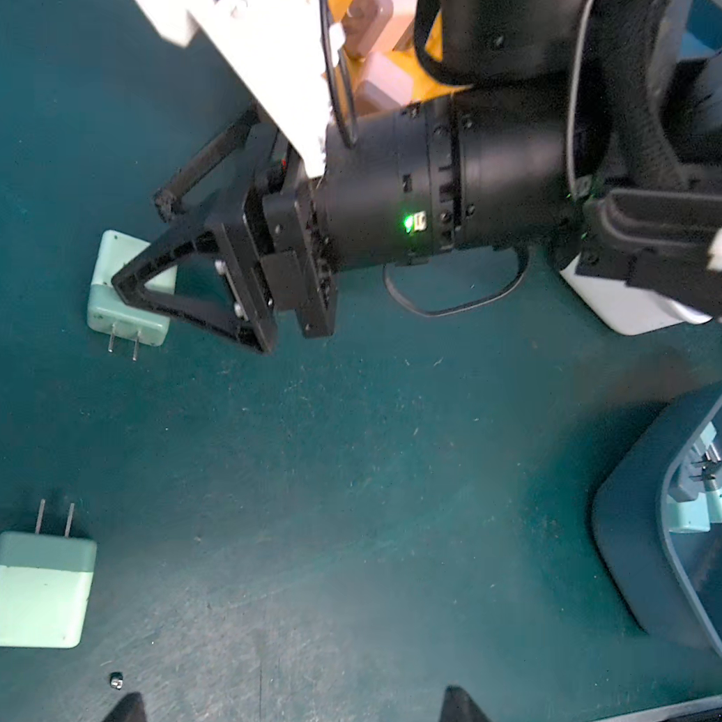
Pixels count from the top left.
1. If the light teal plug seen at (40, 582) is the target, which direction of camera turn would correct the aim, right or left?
Left.
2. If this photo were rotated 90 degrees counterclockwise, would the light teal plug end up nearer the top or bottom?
Bottom.
